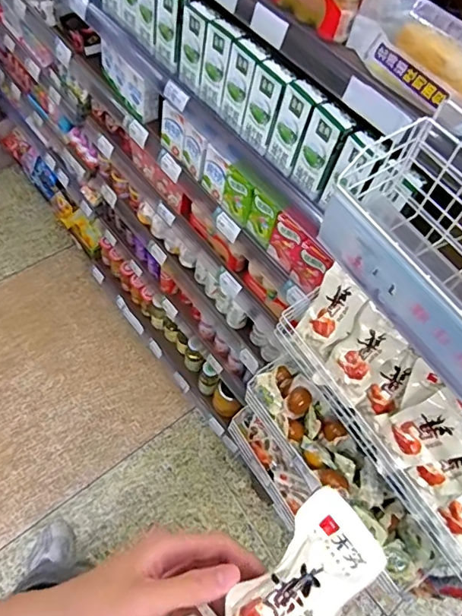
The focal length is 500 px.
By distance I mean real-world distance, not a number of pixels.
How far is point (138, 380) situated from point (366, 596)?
92.6 cm

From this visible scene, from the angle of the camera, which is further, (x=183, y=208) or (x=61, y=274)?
(x=61, y=274)

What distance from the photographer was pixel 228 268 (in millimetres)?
1061

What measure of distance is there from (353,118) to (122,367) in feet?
4.202

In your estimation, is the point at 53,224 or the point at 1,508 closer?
the point at 1,508

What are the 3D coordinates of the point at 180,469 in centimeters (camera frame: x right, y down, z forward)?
(-15.9, 50.2, 159.4)

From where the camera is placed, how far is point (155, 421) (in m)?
1.637

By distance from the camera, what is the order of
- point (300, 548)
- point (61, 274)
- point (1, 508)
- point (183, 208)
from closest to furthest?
point (300, 548) < point (183, 208) < point (1, 508) < point (61, 274)

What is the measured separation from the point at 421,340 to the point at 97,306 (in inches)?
58.90

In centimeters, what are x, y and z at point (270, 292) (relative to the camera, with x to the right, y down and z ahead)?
(7.8, -3.2, 99.5)

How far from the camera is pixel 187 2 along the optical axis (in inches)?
29.28

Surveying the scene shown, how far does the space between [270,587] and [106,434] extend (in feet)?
4.384

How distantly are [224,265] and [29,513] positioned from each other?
0.958m

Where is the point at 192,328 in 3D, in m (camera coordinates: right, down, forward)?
(-0.112, 0.057, 1.447)

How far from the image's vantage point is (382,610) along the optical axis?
4.725 ft

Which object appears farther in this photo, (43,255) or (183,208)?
(43,255)

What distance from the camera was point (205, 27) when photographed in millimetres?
731

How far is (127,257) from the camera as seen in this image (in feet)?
5.104

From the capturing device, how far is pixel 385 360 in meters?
0.622

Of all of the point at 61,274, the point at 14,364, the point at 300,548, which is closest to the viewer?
the point at 300,548

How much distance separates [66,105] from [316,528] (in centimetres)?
128.6

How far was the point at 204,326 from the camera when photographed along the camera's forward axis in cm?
136.7

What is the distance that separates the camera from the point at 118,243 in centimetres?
156.8
